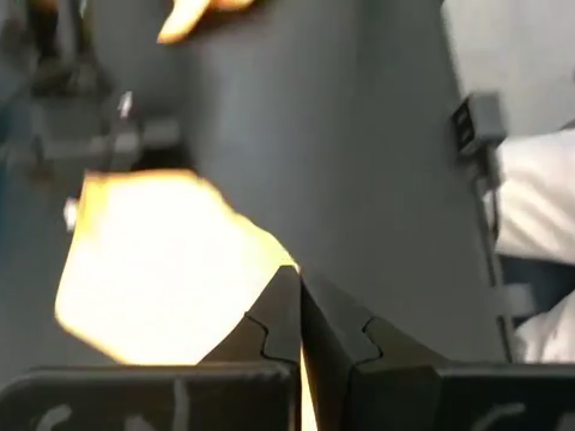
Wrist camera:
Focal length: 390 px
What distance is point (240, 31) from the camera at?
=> 44cm.
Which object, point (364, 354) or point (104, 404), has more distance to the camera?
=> Point (364, 354).
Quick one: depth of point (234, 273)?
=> 36cm.
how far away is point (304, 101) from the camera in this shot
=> 41cm.
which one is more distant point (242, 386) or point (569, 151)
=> Point (569, 151).
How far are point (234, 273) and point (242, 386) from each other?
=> 33cm.
